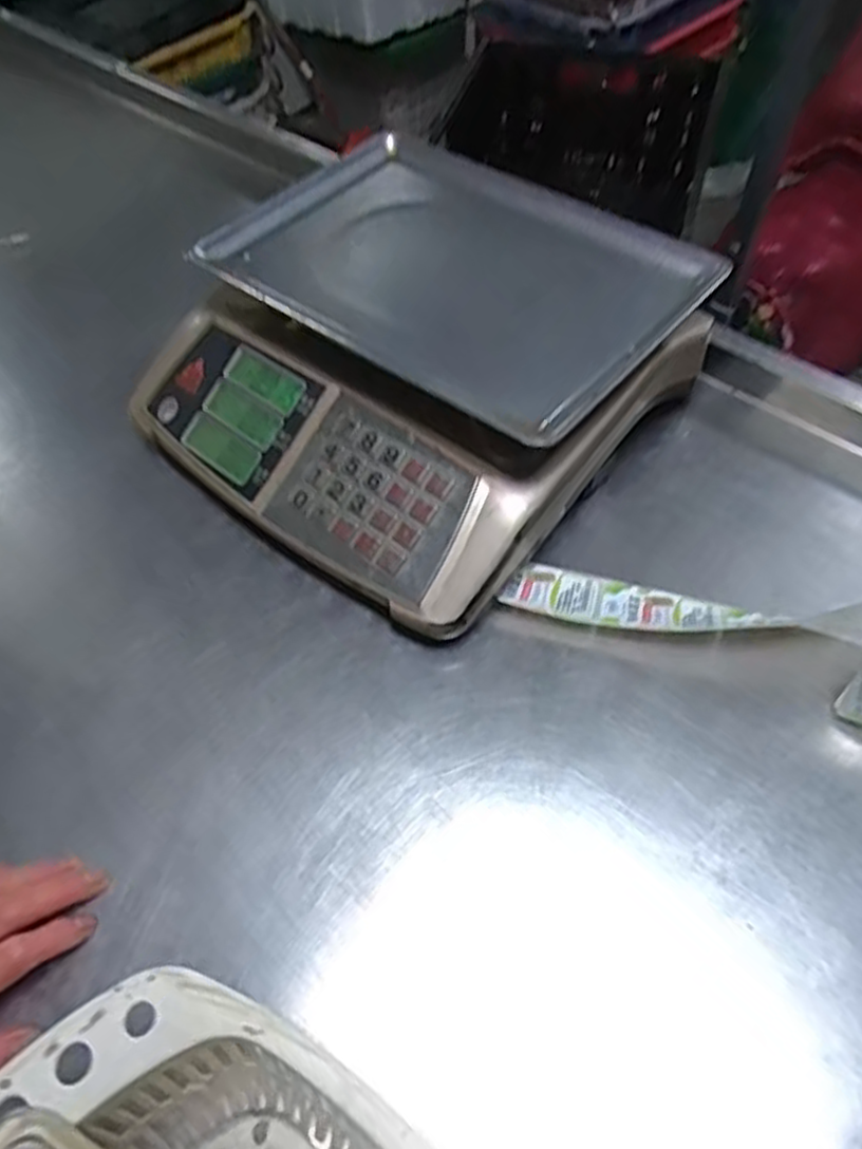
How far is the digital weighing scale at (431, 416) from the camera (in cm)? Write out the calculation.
Edges: (193, 244), (577, 501)
Physical size ≈ 36.0 cm
Size in the image = √((577 − 193)² + (501 − 244)²) = 462 px
Focal length ≈ 770 px
Depth = focal length × physical size ÷ size in the image = 770 × 36.0 ÷ 462 = 60.0 cm
